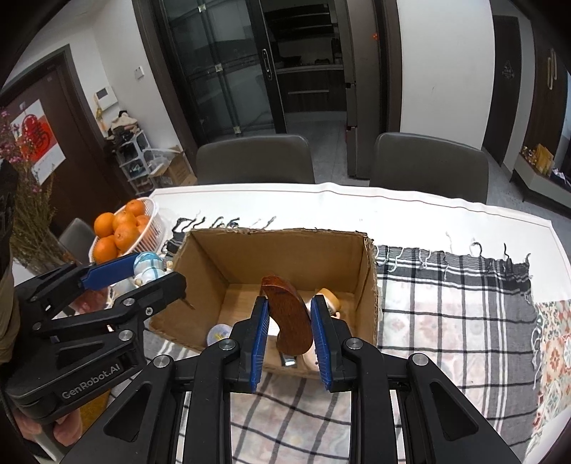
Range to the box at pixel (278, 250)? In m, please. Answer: 0.276 meters
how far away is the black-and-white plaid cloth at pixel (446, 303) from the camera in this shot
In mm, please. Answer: 294 millimeters
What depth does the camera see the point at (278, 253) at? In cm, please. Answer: 28.3 centimeters
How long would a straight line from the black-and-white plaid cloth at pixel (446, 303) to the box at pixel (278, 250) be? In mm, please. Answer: 296 millimeters
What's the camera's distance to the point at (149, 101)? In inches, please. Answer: 45.4 inches
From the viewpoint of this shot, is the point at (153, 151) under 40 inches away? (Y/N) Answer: N
